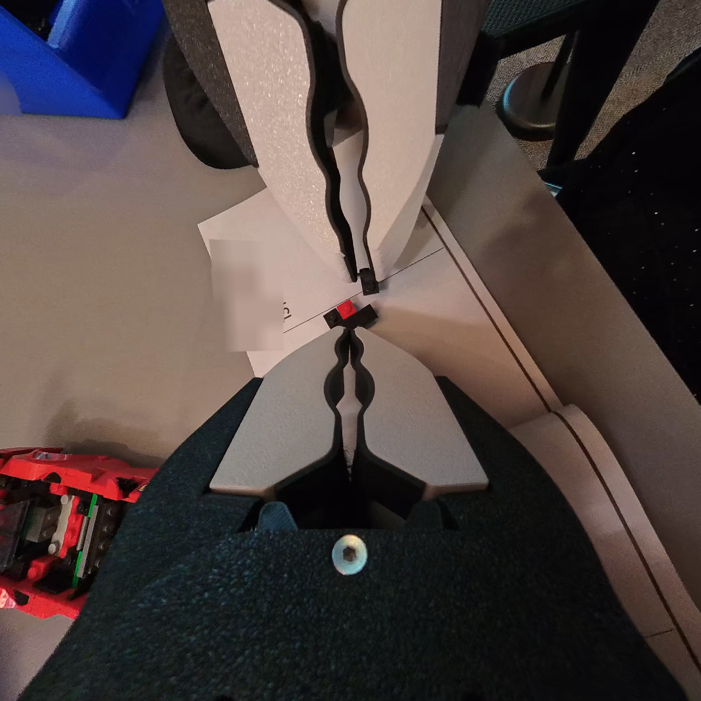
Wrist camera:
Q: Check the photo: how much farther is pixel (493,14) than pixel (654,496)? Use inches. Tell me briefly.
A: How much farther pixel (493,14) is than pixel (654,496) from the camera: 3.4 in.
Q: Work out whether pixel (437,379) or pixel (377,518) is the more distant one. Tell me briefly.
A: Depth comparison of pixel (437,379) and pixel (377,518): the farther is pixel (377,518).
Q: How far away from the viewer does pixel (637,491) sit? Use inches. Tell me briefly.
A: The camera sees pixel (637,491) at a depth of 4.6 in.
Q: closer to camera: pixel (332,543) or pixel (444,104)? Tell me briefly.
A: Looking at pixel (332,543) and pixel (444,104), the camera sits closer to pixel (332,543).
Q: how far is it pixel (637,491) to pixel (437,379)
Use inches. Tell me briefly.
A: The real-world distance between pixel (637,491) and pixel (437,379) is approximately 3.9 in.
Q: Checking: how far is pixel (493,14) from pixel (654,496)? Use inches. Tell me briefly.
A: Between pixel (493,14) and pixel (654,496), the distance is 11.8 in.
